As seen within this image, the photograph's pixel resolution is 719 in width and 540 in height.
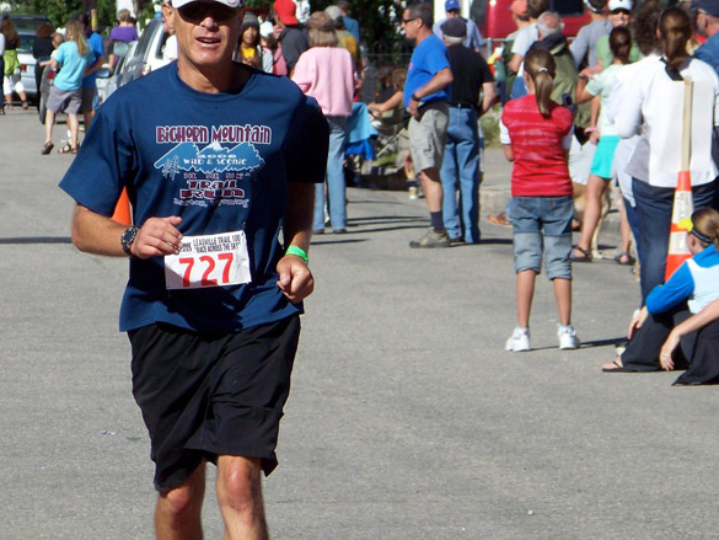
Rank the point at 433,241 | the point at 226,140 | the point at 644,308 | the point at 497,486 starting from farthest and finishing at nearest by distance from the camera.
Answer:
1. the point at 433,241
2. the point at 644,308
3. the point at 497,486
4. the point at 226,140

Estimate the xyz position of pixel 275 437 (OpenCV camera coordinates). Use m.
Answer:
(-0.22, 0.43, 5.02)

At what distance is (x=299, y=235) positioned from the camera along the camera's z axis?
16.9ft

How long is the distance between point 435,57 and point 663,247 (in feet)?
17.8

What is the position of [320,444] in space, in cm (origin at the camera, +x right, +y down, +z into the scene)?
(-18, 82, 908)

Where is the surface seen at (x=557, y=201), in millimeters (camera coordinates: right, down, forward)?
(1181, -411, 11687)

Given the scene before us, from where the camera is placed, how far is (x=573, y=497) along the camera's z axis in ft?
26.3

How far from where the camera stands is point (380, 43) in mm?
42318

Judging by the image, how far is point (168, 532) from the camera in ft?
16.9

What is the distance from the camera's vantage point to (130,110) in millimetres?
5051

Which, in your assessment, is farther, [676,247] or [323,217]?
[323,217]

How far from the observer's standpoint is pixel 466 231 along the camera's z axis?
1706cm

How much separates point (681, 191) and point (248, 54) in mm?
8659

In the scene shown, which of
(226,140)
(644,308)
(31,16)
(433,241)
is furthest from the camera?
(31,16)

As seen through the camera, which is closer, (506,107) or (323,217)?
(506,107)

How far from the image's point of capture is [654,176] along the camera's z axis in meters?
11.2

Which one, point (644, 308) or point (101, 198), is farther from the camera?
point (644, 308)

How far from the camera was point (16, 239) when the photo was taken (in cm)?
1749

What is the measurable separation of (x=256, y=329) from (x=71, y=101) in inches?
884

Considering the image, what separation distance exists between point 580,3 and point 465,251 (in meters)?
20.1

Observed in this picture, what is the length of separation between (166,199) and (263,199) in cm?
25

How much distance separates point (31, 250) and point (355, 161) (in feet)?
22.2

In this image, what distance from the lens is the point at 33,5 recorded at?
58.3 metres
